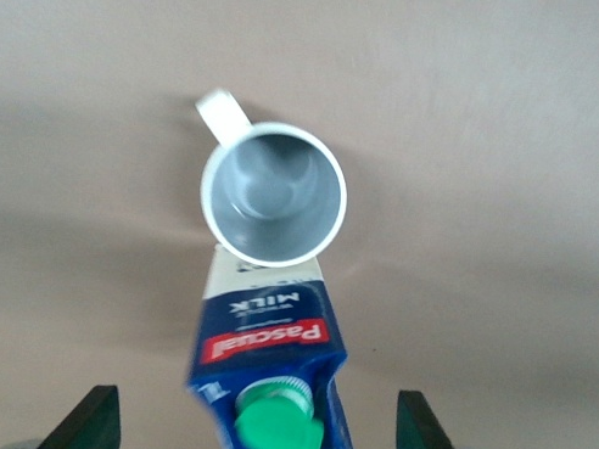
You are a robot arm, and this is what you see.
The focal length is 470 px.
Say how far the tool tip is from the cup located at [273, 180]. Give it in cm. -> 21.5cm in a straight line.
